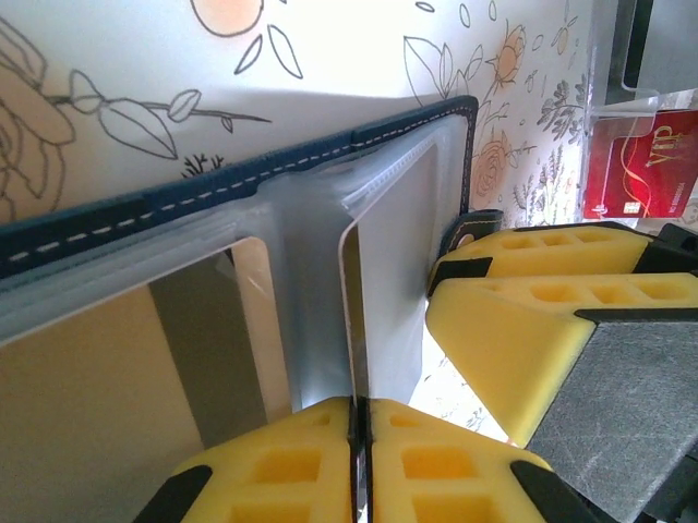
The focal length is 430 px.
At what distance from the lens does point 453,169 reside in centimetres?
12.4

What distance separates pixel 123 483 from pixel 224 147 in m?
0.060

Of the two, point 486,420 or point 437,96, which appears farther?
point 486,420

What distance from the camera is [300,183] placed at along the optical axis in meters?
0.078

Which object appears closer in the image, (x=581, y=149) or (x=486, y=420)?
(x=581, y=149)

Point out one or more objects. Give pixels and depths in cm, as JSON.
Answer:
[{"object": "tan-orange card", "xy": [87, 414], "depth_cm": 6.4}]

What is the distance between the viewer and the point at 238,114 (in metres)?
0.070

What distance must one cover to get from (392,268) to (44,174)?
0.073m

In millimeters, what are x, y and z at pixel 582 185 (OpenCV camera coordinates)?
(144, -48, 264)

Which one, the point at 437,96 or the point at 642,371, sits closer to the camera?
the point at 642,371

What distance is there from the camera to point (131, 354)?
2.59 inches

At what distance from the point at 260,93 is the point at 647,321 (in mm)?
86

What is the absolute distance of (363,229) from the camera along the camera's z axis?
0.091 meters

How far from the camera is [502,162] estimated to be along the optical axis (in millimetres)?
160

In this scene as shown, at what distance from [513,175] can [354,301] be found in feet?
0.365

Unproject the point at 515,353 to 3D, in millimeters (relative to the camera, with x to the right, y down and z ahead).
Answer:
(37, 21, 96)

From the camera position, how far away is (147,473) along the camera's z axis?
0.246 feet

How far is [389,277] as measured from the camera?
0.349 feet
